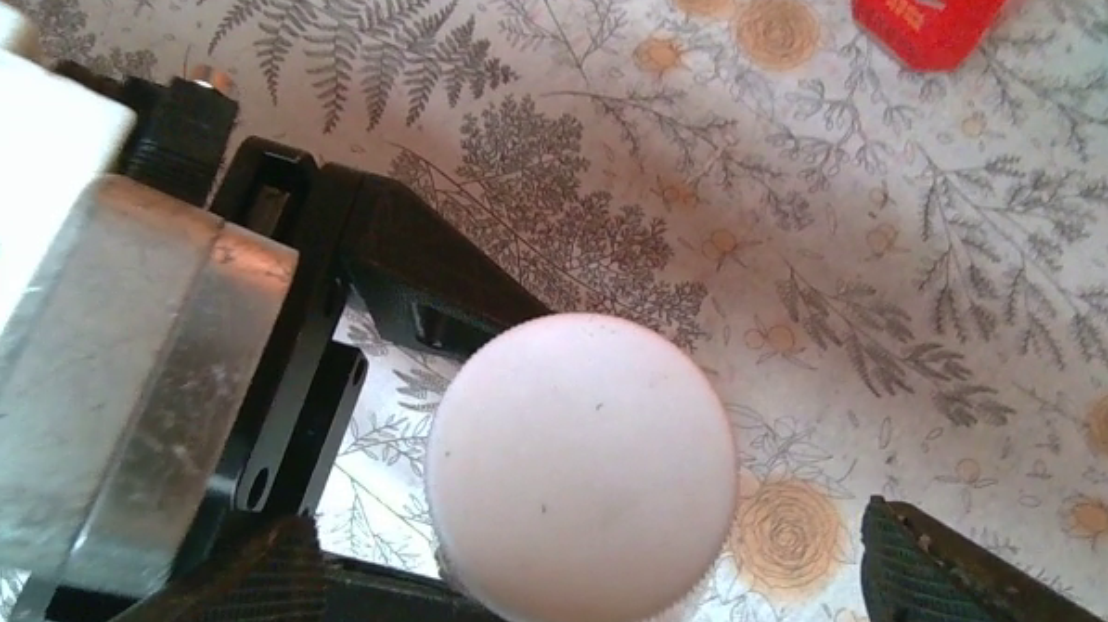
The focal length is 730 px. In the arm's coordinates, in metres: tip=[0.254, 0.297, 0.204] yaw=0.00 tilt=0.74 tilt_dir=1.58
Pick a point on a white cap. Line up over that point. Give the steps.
White cap: at (583, 461)
Spot straight below the gripper: (591, 544)
Offset right in the image ≈ -0.001 m
Offset up in the image ≈ 0.010 m
Image right, in the arm's axes = (cos(yaw), sin(yaw)) = (cos(0.00), sin(0.00)) = (1.000, 0.000)
Image up, in the arm's axes = (-sin(yaw), cos(yaw)) = (0.000, 1.000)
Move = offset right * image right + offset up * image up = -0.001 * (1.000, 0.000) + 0.010 * (0.000, 1.000) = (-0.001, 0.010) m
New position = tip + move = (0.254, 0.297) + (-0.001, 0.010) = (0.253, 0.307) m
Distance to move = sqrt((-0.001)^2 + 0.010^2) = 0.010 m
Lined up to begin with (within 0.02 m)? 0.010 < 0.02, so yes
